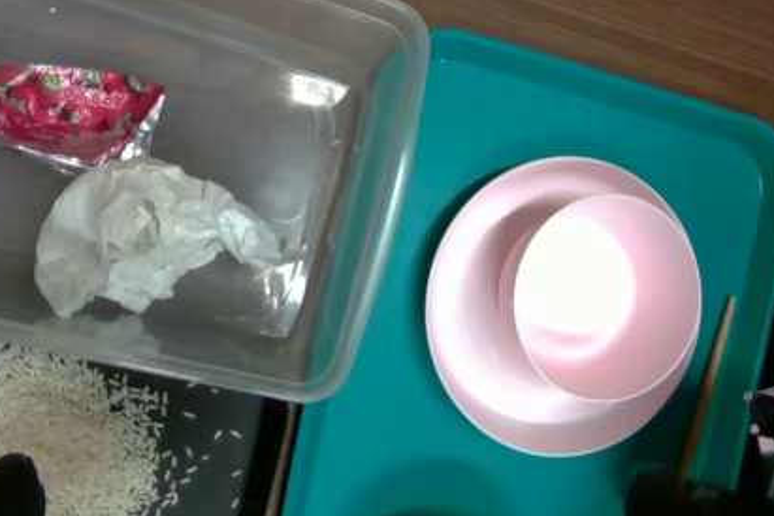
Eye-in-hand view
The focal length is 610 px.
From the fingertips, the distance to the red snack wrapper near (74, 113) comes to 294 mm.
